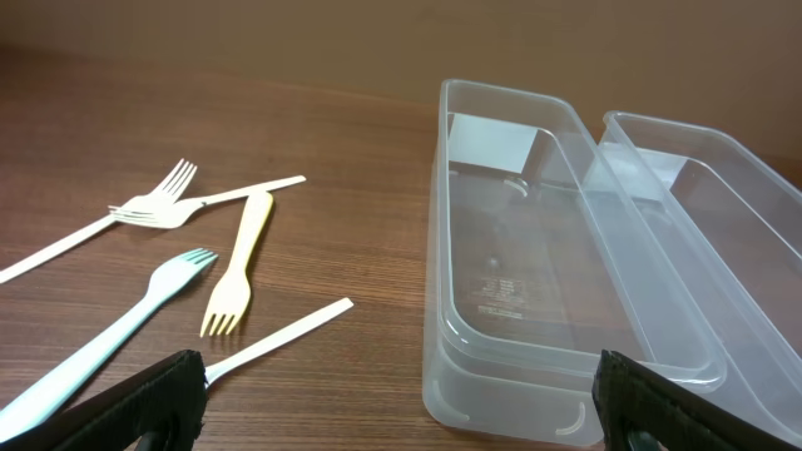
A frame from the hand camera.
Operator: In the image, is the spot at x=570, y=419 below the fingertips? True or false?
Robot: true
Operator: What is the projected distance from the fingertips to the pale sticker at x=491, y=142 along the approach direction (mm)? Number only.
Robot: 364
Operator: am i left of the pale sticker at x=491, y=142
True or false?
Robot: true
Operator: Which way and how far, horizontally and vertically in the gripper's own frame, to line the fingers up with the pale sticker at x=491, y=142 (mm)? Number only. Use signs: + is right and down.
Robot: [97, 39]
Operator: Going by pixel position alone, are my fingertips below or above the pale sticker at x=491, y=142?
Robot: below
